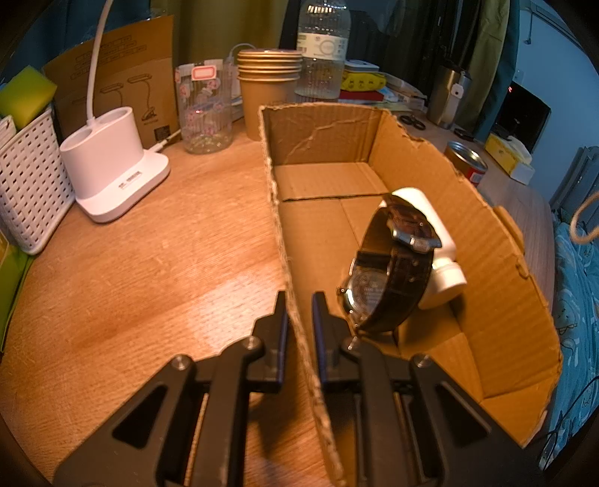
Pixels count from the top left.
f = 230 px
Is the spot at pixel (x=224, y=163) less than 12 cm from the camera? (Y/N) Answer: N.
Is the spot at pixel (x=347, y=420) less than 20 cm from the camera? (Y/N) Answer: Y.
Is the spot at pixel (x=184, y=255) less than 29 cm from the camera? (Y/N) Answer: Y.
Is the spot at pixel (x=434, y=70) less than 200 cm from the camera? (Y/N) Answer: Y.
